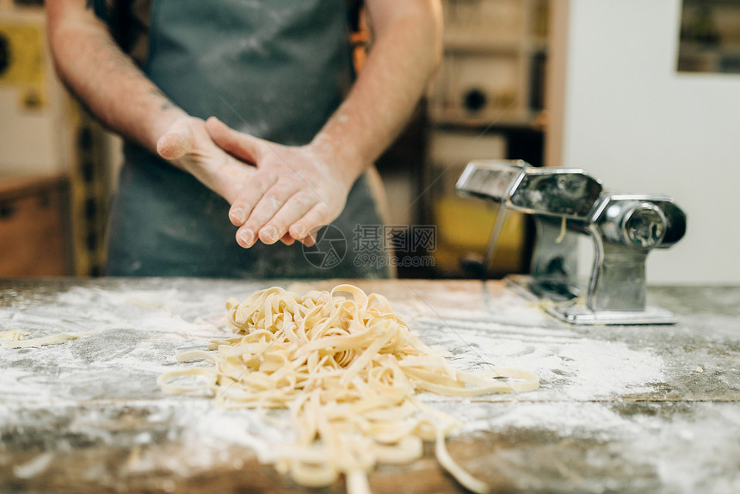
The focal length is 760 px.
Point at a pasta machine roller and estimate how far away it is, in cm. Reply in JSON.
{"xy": [571, 222], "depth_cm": 75.1}
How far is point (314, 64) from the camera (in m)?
0.896
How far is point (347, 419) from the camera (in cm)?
50.4
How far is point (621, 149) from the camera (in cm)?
101.3
